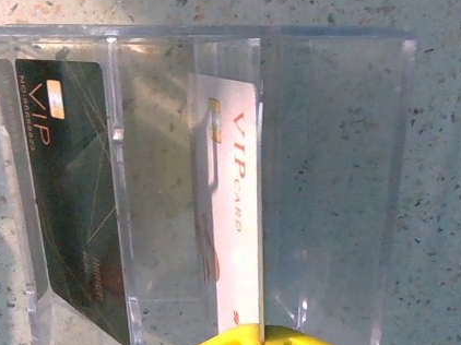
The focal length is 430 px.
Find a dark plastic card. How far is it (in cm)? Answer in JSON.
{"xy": [71, 197], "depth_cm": 12.5}
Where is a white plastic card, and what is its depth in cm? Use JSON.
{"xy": [229, 197], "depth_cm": 10.4}
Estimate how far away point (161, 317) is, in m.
0.18
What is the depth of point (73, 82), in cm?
11.2
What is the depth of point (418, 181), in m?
0.17
